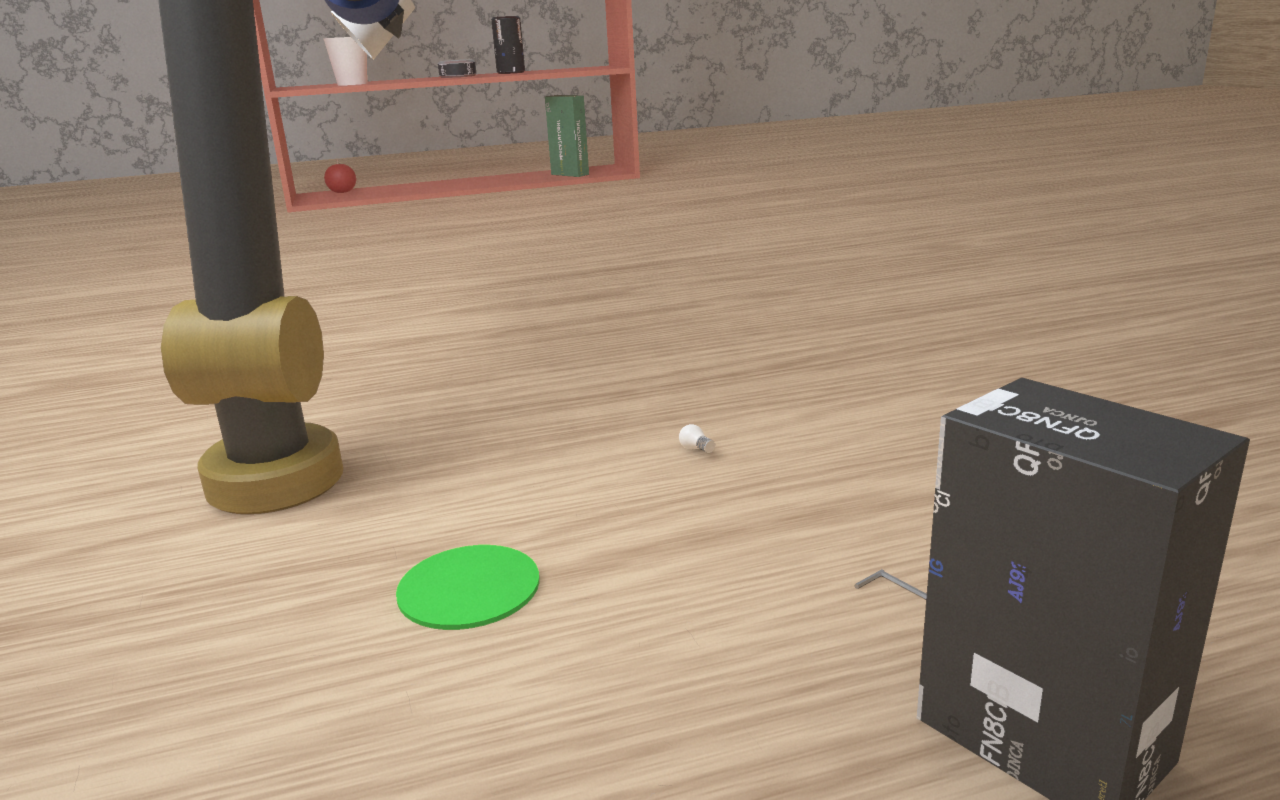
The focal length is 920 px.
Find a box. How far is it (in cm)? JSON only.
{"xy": [1073, 585], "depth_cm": 38.8}
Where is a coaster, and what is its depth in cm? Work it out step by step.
Pixel: (467, 587)
Endpoints: (397, 601), (538, 573)
Size in pixels = √((538 − 397)² + (601 − 573)²) = 144 px
Real size ≈ 9.3 cm
Distance = focal length × real size ÷ size in pixels = 920 × 9.3 ÷ 144 = 59.4 cm
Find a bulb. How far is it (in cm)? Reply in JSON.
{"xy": [695, 439], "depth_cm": 78.3}
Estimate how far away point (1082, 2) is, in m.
3.376
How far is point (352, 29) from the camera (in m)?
1.030
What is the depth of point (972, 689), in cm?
44.7
